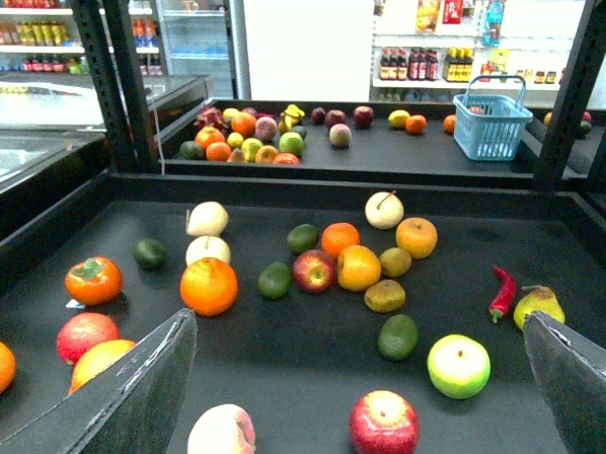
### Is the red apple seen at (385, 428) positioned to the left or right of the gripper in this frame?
right

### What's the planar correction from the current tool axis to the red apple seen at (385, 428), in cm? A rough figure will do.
right: 6 cm, down: 34 cm

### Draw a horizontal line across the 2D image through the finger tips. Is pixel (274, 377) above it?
no

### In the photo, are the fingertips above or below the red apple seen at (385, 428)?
above

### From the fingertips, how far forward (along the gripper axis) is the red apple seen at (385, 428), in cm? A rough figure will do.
21 cm

